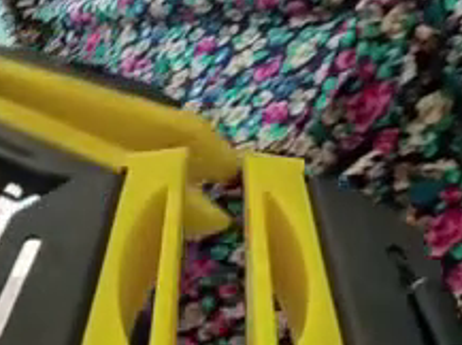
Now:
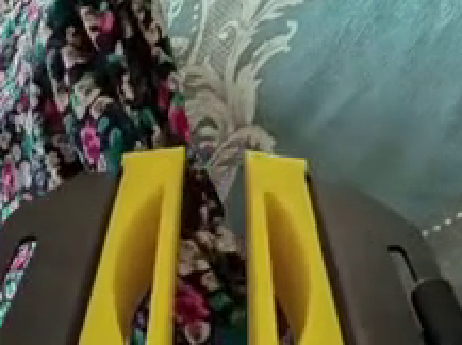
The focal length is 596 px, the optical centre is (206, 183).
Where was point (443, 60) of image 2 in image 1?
out of view
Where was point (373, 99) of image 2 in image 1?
out of view
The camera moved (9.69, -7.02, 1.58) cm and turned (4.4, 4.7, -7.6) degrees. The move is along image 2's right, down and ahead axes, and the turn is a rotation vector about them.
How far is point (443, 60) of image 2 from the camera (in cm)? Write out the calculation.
Match in image 1: out of view, so can't triangulate
Estimated depth ≈ 21.0 cm
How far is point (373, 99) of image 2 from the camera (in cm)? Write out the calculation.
Match in image 1: out of view, so can't triangulate
Estimated depth ≈ 22.1 cm
